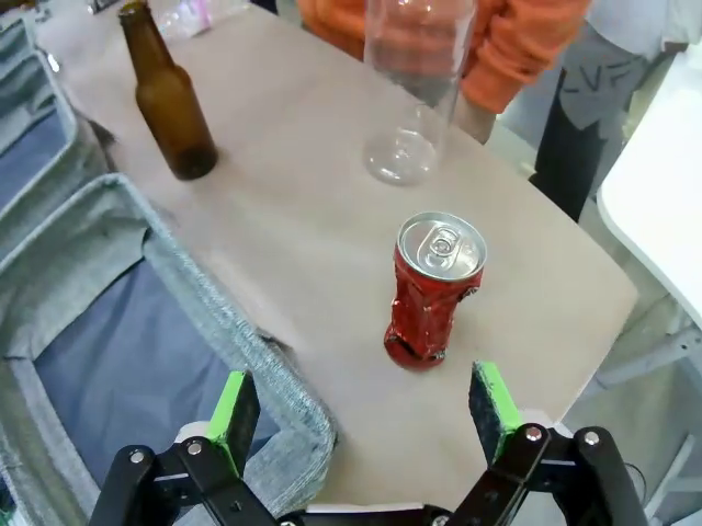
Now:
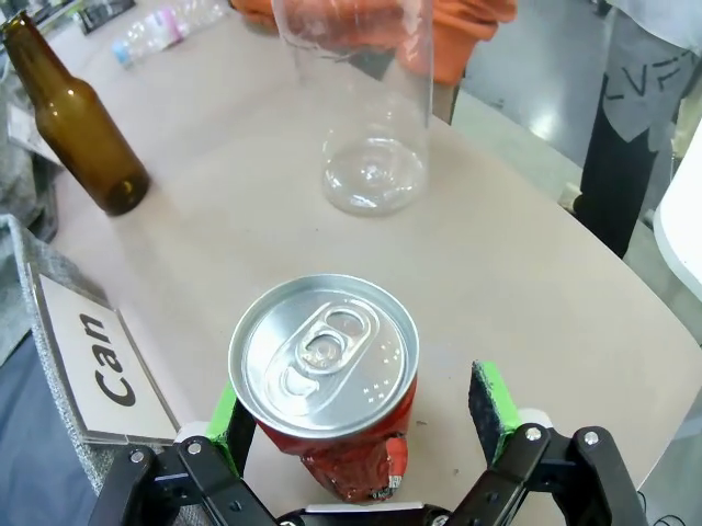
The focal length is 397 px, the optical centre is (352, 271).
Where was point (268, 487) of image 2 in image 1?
[354, 370]
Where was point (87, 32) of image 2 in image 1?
[96, 11]
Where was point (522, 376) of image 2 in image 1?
[511, 291]
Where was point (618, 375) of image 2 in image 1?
[573, 293]
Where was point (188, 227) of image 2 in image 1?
[261, 190]
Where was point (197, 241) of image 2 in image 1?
[272, 201]
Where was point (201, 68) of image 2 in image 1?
[237, 57]
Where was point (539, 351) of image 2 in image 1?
[520, 275]
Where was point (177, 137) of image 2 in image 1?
[231, 117]
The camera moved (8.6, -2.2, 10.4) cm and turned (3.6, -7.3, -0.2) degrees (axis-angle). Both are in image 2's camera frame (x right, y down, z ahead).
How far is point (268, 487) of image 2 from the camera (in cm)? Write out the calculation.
Same point in image 1: (354, 370)
Lens distortion: too large to triangulate
Estimated depth ≈ 19.3 cm
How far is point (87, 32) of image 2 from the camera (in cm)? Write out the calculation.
Same point in image 1: (96, 11)
Lens distortion: too large to triangulate
Estimated depth ≈ 57.1 cm
